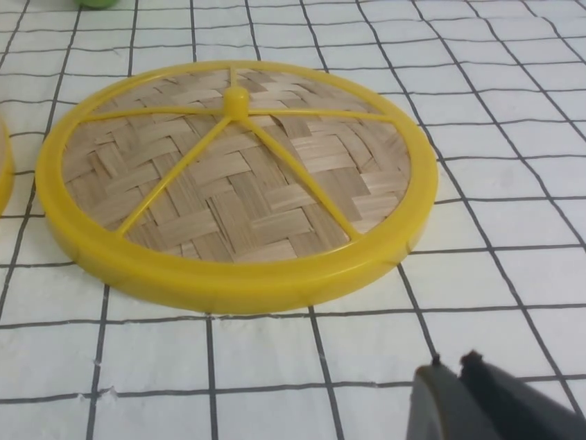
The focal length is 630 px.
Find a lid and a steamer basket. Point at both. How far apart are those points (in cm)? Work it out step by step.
Lid: at (293, 182), depth ≈ 31.2 cm
Steamer basket: at (238, 172), depth ≈ 31.3 cm
Offset in the image plane ≈ 2.8 cm
Depth offset = 31.3 − 31.2 = 0.1 cm
Total distance = √(offset in the image plane² + depth offset²) = √(2.8² + 0.1²) = 2.8 cm
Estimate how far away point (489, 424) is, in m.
0.090
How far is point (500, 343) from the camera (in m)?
0.271
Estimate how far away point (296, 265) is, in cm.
28.2
